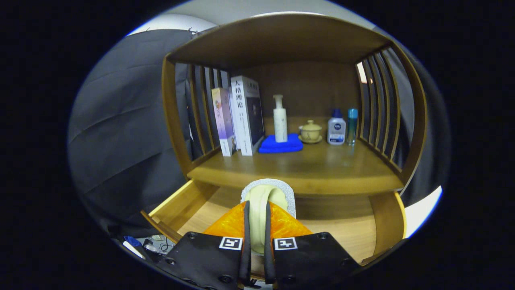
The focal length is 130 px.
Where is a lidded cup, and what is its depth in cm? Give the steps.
Pixel: (310, 131)
Edges: (299, 131), (321, 131)
Size in pixels = 321 − 299 = 22 px
Actual size ≈ 7.3 cm
Depth = focal length × actual size / size in pixels = 130 × 7.3 / 22 = 43.1 cm
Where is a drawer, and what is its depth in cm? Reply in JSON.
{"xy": [354, 229], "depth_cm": 18.0}
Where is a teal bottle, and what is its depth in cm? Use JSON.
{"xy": [352, 125], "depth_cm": 35.5}
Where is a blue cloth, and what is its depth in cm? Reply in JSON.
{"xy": [281, 145], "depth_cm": 39.1}
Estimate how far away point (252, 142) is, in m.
0.393
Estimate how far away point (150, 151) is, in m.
0.625
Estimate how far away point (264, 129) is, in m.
0.538
